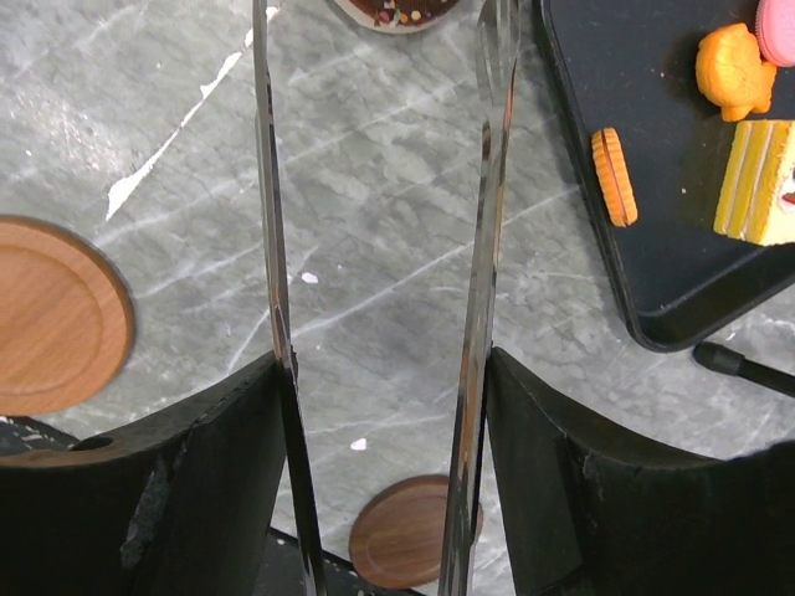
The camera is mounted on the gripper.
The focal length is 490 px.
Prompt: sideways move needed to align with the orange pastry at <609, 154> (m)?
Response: right by 0.095 m

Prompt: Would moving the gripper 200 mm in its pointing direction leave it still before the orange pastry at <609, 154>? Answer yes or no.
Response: no

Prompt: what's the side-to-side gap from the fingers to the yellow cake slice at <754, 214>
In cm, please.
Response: right by 19.7 cm

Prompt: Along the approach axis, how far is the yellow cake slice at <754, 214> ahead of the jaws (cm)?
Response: 12.7 cm

